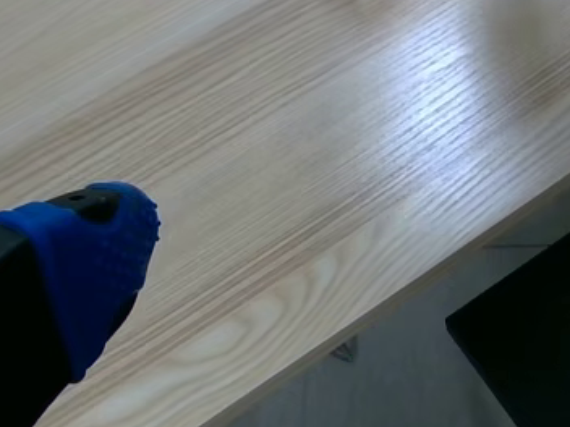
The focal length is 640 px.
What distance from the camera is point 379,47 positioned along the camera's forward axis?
34.6 centimetres

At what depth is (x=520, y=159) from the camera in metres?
0.294

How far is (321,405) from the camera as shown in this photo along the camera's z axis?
98.4 cm

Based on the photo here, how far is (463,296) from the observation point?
0.988 m

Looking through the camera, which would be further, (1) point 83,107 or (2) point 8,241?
(1) point 83,107

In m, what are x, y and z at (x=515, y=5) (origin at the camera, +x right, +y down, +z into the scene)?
(0.126, -0.114, 0.333)

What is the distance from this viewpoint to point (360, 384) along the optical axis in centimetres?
97.9

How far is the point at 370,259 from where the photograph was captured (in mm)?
294

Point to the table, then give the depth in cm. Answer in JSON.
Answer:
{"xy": [161, 109], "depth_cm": 36.8}

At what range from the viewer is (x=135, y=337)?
1.014ft

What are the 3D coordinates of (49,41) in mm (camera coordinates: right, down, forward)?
(-149, -110, 419)

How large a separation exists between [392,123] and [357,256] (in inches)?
2.91

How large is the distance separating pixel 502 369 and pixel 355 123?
0.867 ft

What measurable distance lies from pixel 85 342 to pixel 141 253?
1.7 centimetres

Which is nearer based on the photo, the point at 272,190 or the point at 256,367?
the point at 256,367

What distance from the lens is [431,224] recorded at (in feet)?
0.961

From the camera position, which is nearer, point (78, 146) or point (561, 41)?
point (561, 41)

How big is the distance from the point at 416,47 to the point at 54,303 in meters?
0.286
